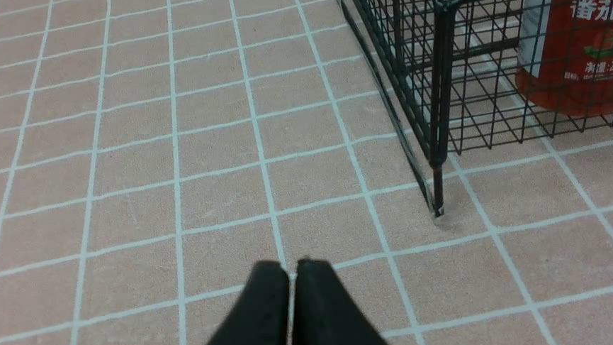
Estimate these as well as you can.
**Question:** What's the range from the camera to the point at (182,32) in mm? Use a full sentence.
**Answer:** From the lens, the point at (182,32) is about 459 mm away.

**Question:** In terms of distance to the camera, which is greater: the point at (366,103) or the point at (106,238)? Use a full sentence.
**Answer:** Given the point at (366,103) and the point at (106,238), the farther one from the lens is the point at (366,103).

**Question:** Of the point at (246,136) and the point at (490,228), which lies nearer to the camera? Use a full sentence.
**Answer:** The point at (246,136) and the point at (490,228) differ in depth, and the closer of them is the point at (490,228).

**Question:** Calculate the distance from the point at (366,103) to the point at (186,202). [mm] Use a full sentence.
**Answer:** distance from the point at (366,103) to the point at (186,202) is roughly 119 mm

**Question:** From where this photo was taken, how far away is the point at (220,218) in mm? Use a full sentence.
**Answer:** The depth of the point at (220,218) is 323 mm.

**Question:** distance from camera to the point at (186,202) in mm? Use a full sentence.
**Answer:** The point at (186,202) lies at roughly 334 mm from the camera.

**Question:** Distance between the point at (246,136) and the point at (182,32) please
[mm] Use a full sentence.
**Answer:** As the crow flies, the point at (246,136) to the point at (182,32) is 135 mm.

